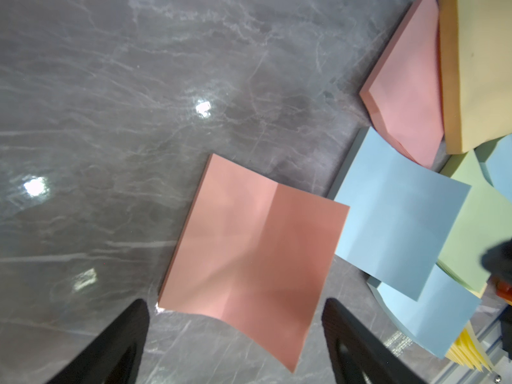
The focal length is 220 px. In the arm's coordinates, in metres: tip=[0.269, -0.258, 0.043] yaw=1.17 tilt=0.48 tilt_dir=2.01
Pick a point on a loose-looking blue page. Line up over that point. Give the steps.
Loose-looking blue page: at (432, 319)
Where the gripper would land: (223, 282)
Gap right in the picture ≈ 0.161 m
Gap up in the picture ≈ -0.051 m
Picture right, in the arm's axes = (cos(yaw), sin(yaw)) = (cos(1.17), sin(1.17)) = (0.390, 0.921)
Picture up, in the arm's axes = (-sin(yaw), cos(yaw)) = (-0.921, 0.390)
Move = gap right × picture right + gap up × picture up = 0.161 × (0.390, 0.921) + (-0.051) × (-0.921, 0.390) = (0.110, 0.128) m
New position = tip + move = (0.269, -0.258) + (0.110, 0.128) = (0.379, -0.130) m
Distance to move = √(0.110² + 0.128²) = 0.169 m
Lined up already (within 0.02 m)? 0.169 ≥ 0.02, so no
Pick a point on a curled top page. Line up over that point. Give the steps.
Curled top page: at (404, 202)
Where the gripper would land: (223, 282)
Gap right in the picture ≈ 0.123 m
Gap up in the picture ≈ 0.035 m
Picture right, in the arm's axes = (cos(yaw), sin(yaw)) = (cos(1.17), sin(1.17)) = (0.390, 0.921)
Picture up, in the arm's axes = (-sin(yaw), cos(yaw)) = (-0.921, 0.390)
Move = gap right × picture right + gap up × picture up = 0.123 × (0.390, 0.921) + 0.035 × (-0.921, 0.390) = (0.016, 0.127) m
New position = tip + move = (0.269, -0.258) + (0.016, 0.127) = (0.285, -0.131) m
Distance to move = √(0.016² + 0.127²) = 0.128 m
Lined up already (within 0.02 m)? 0.128 ≥ 0.02, so no
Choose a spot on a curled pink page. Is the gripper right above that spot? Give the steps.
Curled pink page: at (251, 261)
Where the gripper would land: (223, 282)
Gap right in the picture ≈ 0.015 m
Gap up in the picture ≈ 0.010 m
Picture right, in the arm's axes = (cos(yaw), sin(yaw)) = (cos(1.17), sin(1.17)) = (0.390, 0.921)
Picture up, in the arm's axes = (-sin(yaw), cos(yaw)) = (-0.921, 0.390)
Move = gap right × picture right + gap up × picture up = 0.015 × (0.390, 0.921) + 0.010 × (-0.921, 0.390) = (-0.003, 0.018) m
New position = tip + move = (0.269, -0.258) + (-0.003, 0.018) = (0.266, -0.240) m
Distance to move = √((-0.003)² + 0.018²) = 0.018 m
Lined up (within 0.02 m)? 0.018 < 0.02, so yes
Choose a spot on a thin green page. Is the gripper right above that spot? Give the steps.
Thin green page: at (488, 220)
Where the gripper would land: (223, 282)
Gap right in the picture ≈ 0.221 m
Gap up in the picture ≈ 0.015 m
Picture right, in the arm's axes = (cos(yaw), sin(yaw)) = (cos(1.17), sin(1.17)) = (0.390, 0.921)
Picture up, in the arm's axes = (-sin(yaw), cos(yaw)) = (-0.921, 0.390)
Move = gap right × picture right + gap up × picture up = 0.221 × (0.390, 0.921) + 0.015 × (-0.921, 0.390) = (0.072, 0.209) m
New position = tip + move = (0.269, -0.258) + (0.072, 0.209) = (0.341, -0.049) m
Distance to move = √(0.072² + 0.209²) = 0.221 m
Lined up (within 0.02 m)? 0.221 ≥ 0.02, so no
